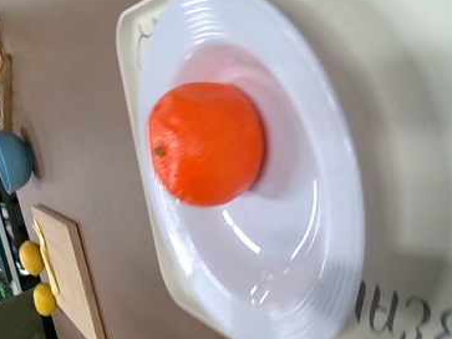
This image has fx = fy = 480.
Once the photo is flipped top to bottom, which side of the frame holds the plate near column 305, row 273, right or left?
Right.
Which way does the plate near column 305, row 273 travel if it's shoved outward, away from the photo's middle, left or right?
Right.
